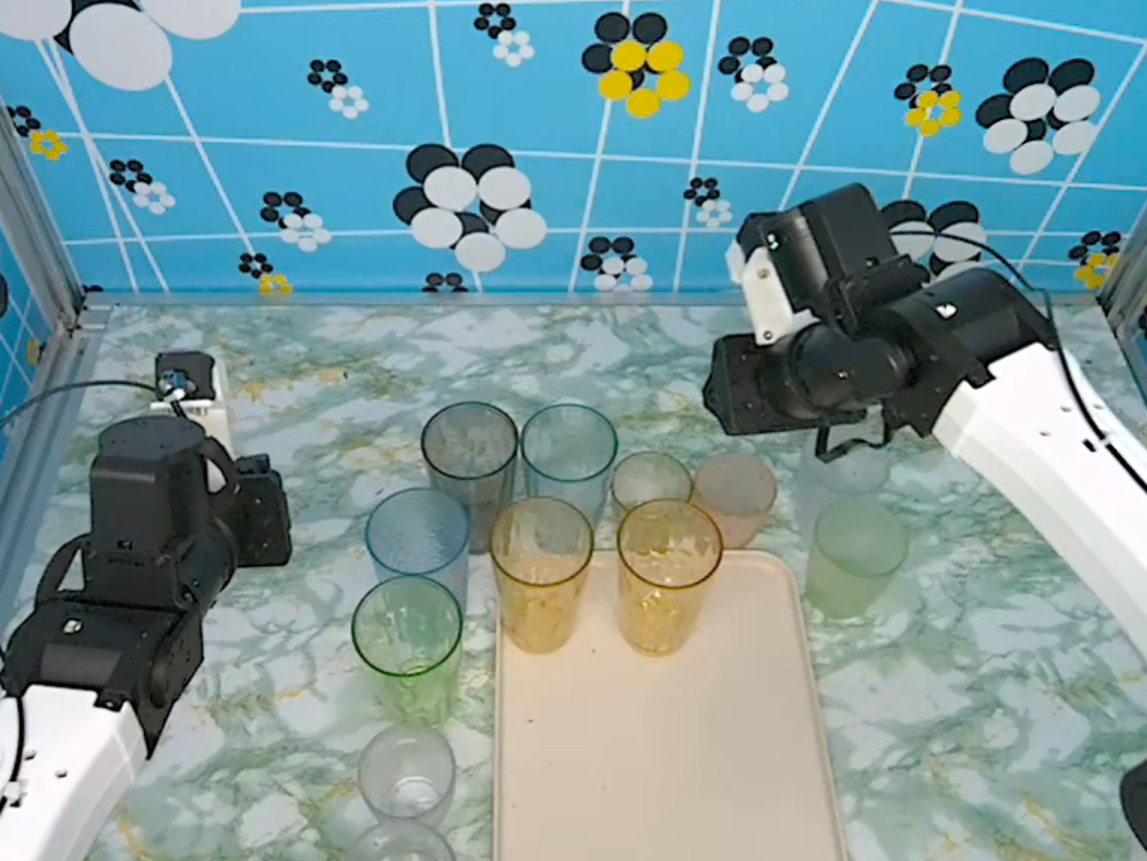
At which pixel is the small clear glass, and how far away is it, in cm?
(407, 770), 89.0 cm
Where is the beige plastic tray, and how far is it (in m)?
(664, 830), 0.857 m
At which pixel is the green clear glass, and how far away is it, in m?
(407, 648), 0.836 m
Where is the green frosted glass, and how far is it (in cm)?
(846, 584), 97.7 cm
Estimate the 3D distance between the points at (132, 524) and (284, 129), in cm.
63.2
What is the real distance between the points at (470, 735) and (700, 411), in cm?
41.2
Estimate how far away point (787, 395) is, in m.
0.697
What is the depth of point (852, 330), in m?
0.612
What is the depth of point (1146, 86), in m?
1.057
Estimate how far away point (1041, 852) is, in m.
0.854
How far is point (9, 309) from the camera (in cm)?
116.6
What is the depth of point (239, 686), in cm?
94.5
